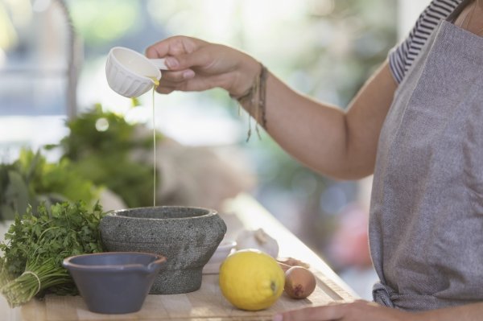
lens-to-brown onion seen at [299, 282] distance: 1.39 m.
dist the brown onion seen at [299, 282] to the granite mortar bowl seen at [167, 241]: 0.16 m.
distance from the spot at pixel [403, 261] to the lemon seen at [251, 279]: 0.21 m.
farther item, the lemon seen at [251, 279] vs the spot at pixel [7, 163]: The spot at pixel [7, 163].
